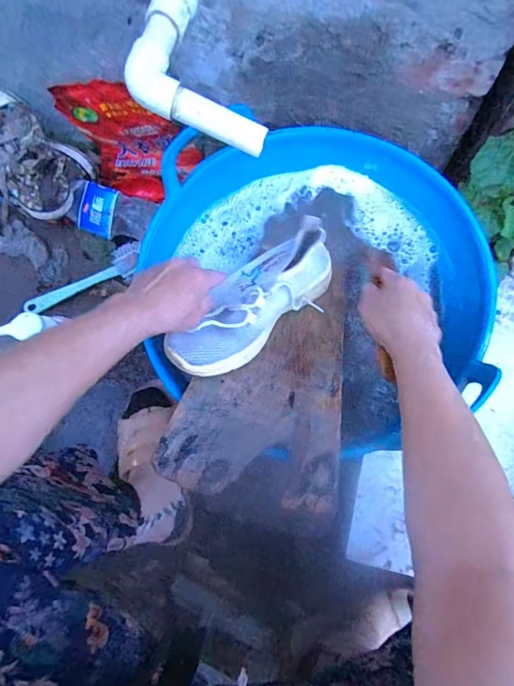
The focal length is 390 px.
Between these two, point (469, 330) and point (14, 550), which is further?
point (469, 330)

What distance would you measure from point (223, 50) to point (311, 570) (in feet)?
2.370

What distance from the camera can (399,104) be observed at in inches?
18.84

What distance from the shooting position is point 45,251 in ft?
2.150

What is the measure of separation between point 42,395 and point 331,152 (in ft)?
1.504

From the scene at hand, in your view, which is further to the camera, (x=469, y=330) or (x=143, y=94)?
(x=469, y=330)

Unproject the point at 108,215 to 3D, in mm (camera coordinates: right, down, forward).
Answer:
(-227, -194, 605)

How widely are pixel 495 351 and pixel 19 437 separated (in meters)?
0.658

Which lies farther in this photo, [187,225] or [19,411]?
[187,225]

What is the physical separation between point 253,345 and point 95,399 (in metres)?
0.293

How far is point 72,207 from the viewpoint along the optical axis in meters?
0.603

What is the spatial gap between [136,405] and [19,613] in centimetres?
30.4

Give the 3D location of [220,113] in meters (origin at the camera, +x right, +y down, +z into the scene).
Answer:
(-0.031, -0.193, 0.336)

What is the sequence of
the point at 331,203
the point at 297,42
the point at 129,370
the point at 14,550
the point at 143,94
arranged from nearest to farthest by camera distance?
the point at 14,550 < the point at 143,94 < the point at 297,42 < the point at 331,203 < the point at 129,370

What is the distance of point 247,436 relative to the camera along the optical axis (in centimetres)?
37.5

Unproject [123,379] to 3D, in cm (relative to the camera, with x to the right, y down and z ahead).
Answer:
(-20.3, 5.6, 59.8)

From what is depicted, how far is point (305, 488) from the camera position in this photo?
353 millimetres

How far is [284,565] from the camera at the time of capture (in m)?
0.612

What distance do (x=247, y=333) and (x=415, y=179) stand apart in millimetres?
313

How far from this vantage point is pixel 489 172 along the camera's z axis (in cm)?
47.5

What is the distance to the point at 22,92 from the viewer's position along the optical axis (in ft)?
2.019

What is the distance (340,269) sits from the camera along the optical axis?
51.1 cm

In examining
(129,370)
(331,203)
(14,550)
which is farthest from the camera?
(129,370)
